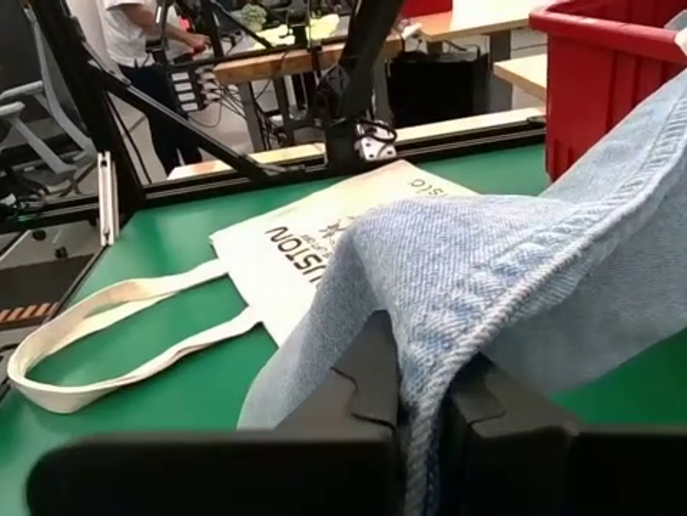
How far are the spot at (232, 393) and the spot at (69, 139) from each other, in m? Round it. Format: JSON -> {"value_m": 2.8}
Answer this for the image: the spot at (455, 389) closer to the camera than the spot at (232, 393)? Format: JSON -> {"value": true}
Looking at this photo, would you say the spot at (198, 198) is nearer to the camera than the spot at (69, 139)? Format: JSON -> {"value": true}
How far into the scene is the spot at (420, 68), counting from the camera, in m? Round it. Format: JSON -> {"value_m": 2.6}
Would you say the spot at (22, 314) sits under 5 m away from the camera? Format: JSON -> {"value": true}
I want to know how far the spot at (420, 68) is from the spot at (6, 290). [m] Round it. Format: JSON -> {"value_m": 2.6}
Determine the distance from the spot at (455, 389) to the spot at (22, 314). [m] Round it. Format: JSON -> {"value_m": 2.8}
